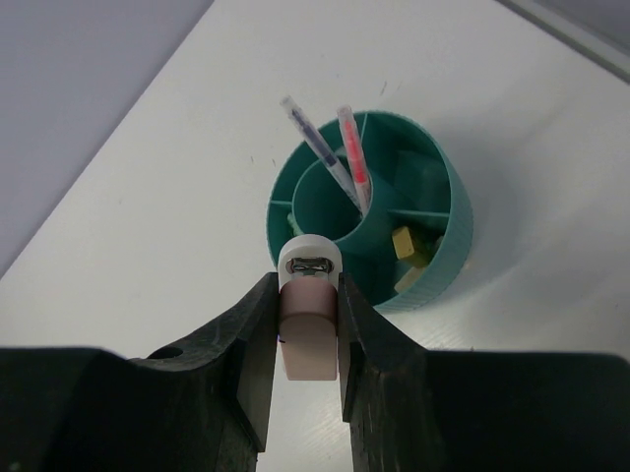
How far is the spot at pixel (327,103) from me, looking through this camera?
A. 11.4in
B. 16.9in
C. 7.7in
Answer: B. 16.9in
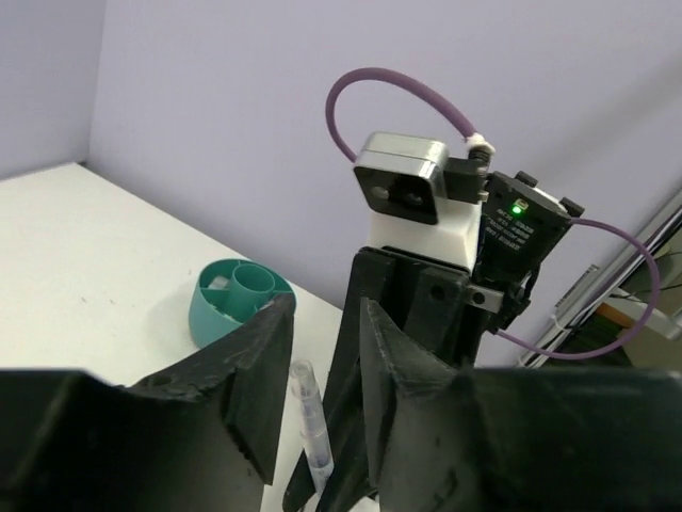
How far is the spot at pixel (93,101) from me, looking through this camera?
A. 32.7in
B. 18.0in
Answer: A. 32.7in
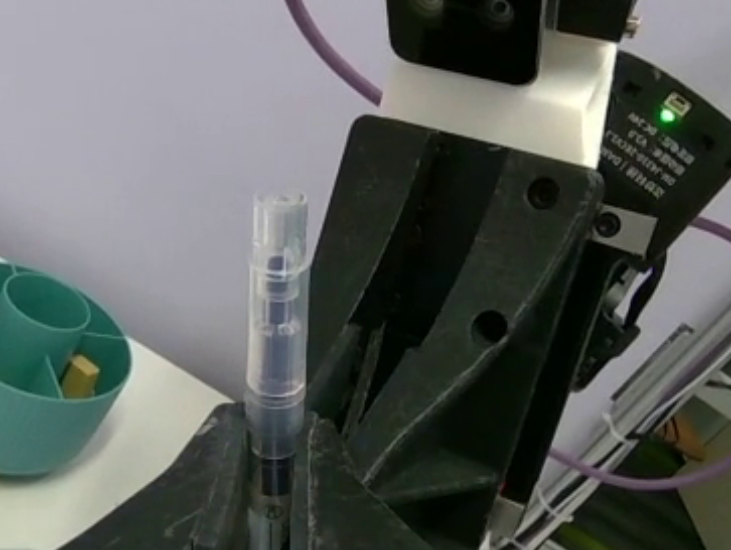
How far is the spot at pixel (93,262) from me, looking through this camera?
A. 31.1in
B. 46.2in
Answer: A. 31.1in
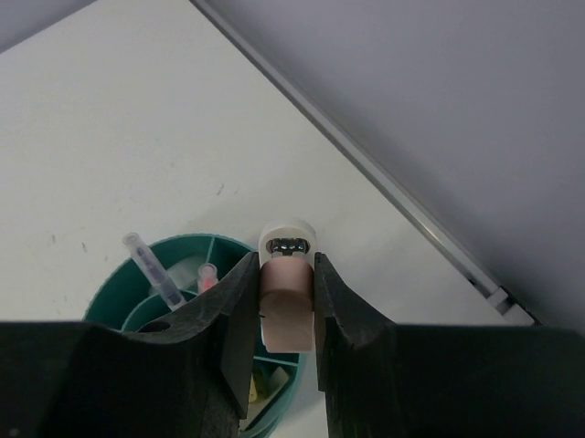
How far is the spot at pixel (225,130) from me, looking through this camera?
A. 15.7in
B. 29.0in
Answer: A. 15.7in
